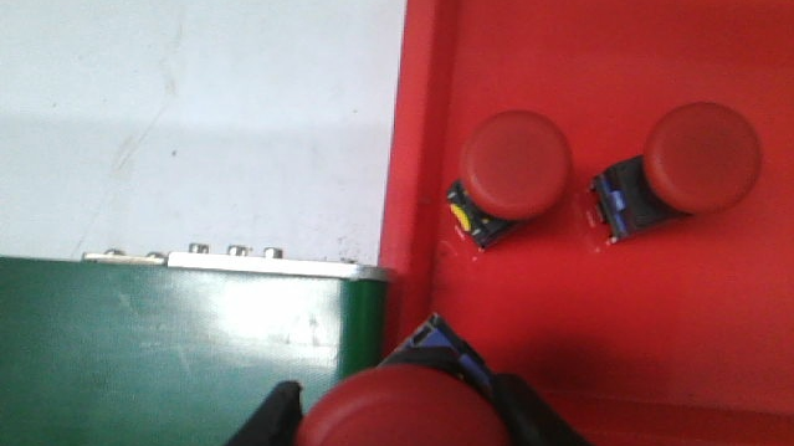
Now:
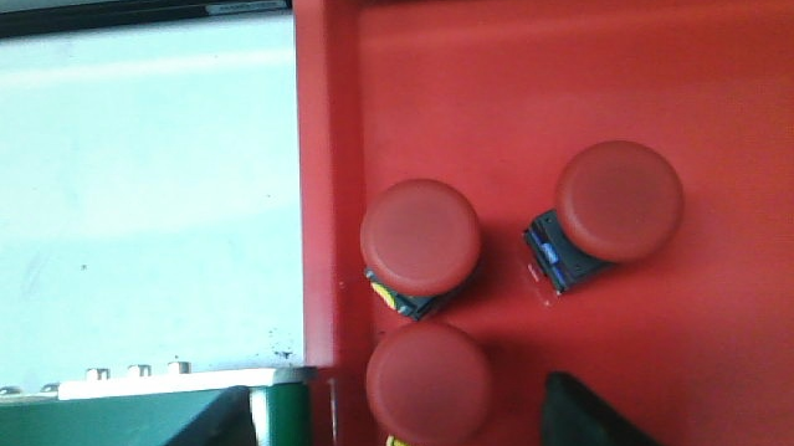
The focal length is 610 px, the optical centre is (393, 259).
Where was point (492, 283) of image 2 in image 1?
[553, 224]
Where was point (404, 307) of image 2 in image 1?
[478, 230]
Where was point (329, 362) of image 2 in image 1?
[400, 270]
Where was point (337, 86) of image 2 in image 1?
[438, 14]
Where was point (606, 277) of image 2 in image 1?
[661, 234]
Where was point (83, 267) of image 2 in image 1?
[174, 153]
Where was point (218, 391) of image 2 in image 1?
[307, 278]
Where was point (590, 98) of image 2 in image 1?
[675, 63]
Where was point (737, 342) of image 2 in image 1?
[770, 309]
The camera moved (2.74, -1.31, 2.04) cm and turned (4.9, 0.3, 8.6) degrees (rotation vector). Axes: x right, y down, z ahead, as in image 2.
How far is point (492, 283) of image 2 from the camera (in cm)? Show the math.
Same point in image 1: (553, 224)
Lens distortion: small
Corrected for the turn = (553, 224) rotated by (-4.9, -0.3, -8.6) degrees = (546, 253)
Shift in x = 546 - 492 = 54 px
Pixels from centre = 546 - 393 = 153 px
Depth = (focal length × move right - pixels from centre × move ahead) / shift = (610 × 2.74 - 153 × 2.04) / 54 = (1671.4 - 312.12) / 54 = 1359.28 / 54 = 25.2 cm
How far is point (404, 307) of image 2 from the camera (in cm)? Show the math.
Same point in image 1: (478, 230)
Lens distortion: small
Corrected for the turn = (478, 230) rotated by (-4.9, -0.3, -8.6) degrees = (473, 270)
Shift in x = 473 - 404 = 69 px
Pixels from centre = 473 - 393 = 80 px
Depth = (focal length × move right - pixels from centre × move ahead) / shift = (610 × 2.74 - 80 × 2.04) / 69 = (1671.4 - 163.2) / 69 = 1508.2 / 69 = 21.9 cm
